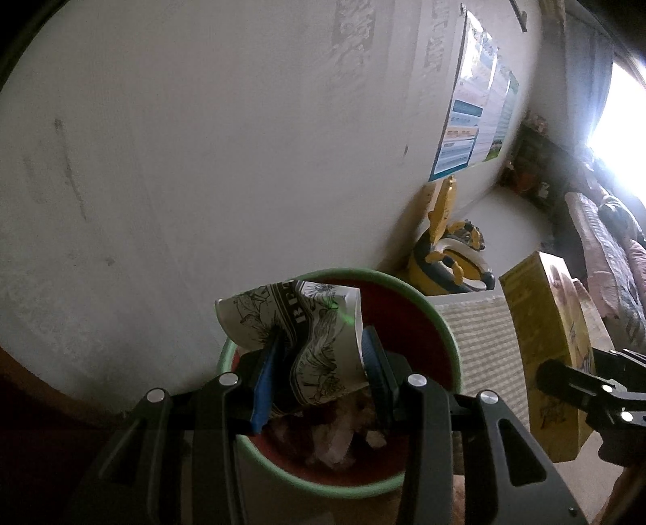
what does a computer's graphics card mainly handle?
rendering images and video
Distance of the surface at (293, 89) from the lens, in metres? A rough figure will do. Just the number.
0.25
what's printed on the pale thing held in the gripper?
it has dark line drawings that look like plants or leaves, plus a dark band.
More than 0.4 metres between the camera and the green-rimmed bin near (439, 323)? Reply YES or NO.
NO.
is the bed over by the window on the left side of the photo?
no, it's on the right
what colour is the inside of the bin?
dark red
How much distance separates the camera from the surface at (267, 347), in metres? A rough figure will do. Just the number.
0.10
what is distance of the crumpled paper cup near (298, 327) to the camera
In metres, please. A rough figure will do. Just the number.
0.11
